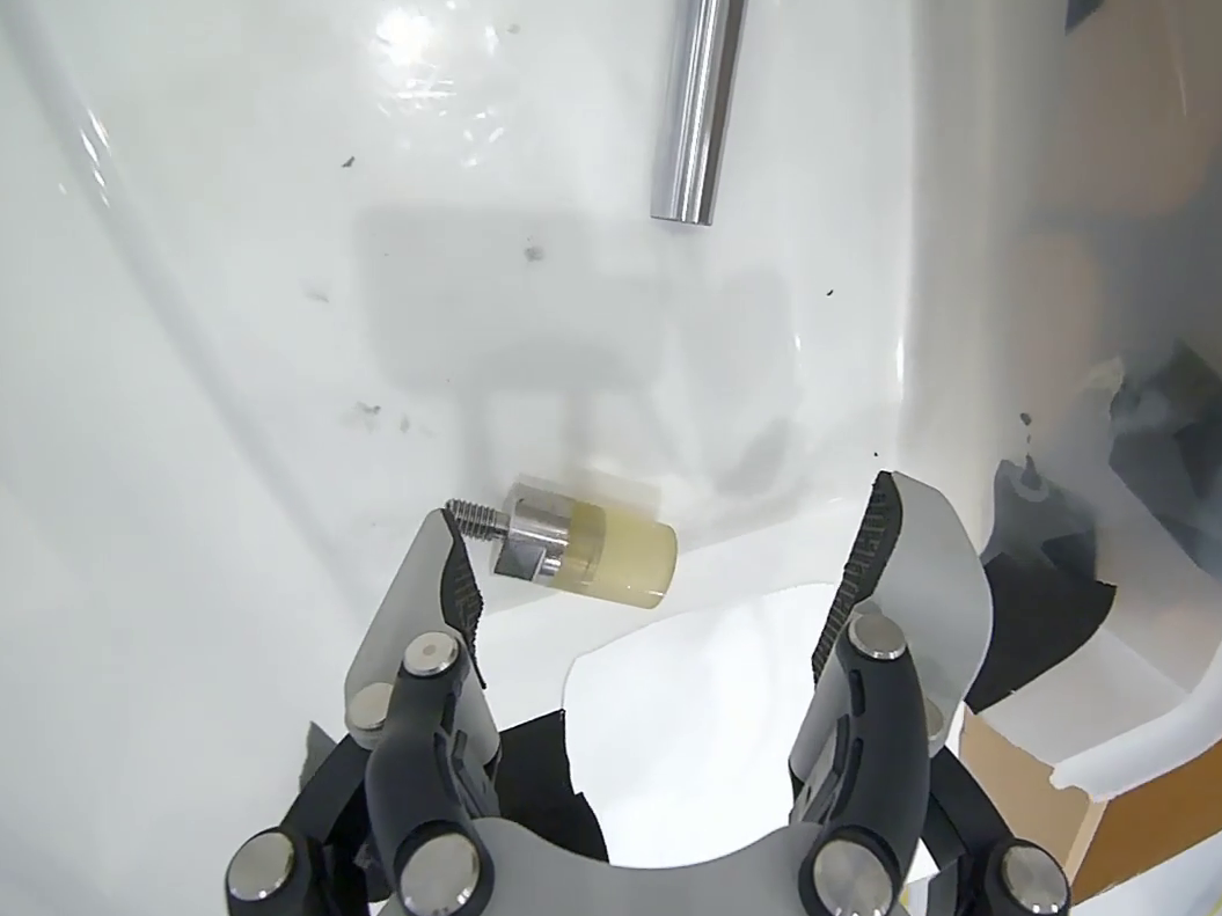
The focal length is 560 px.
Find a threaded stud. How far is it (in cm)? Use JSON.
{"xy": [577, 555], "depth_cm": 13.9}
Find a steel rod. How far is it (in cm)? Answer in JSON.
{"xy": [699, 79], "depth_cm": 11.0}
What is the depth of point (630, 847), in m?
0.247
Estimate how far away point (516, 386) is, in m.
0.139
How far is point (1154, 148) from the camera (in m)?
0.080
